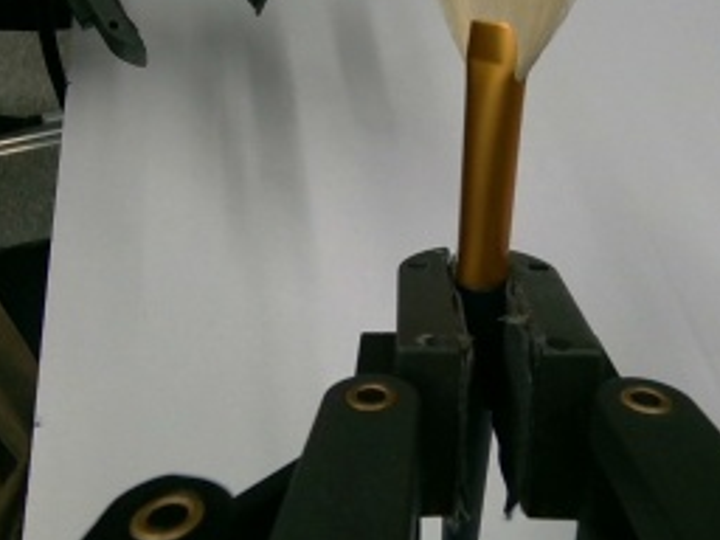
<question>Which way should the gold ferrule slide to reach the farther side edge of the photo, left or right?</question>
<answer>left</answer>
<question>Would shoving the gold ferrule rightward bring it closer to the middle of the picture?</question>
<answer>no</answer>
